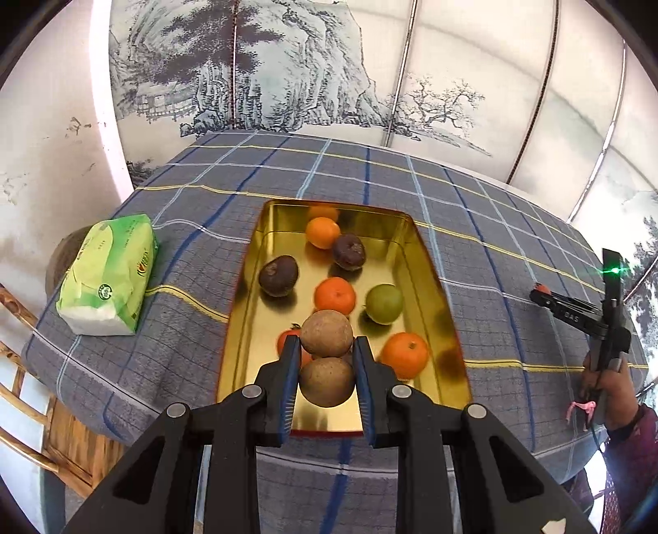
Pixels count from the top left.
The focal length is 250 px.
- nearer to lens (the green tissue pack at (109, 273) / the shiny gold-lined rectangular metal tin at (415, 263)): the green tissue pack
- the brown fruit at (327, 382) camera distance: 96 mm
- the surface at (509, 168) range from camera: 685 mm
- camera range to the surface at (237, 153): 489 mm
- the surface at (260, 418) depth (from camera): 67 mm
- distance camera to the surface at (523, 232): 425 mm
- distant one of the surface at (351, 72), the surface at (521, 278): the surface at (351, 72)
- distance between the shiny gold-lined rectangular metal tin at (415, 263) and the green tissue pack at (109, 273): 321 mm
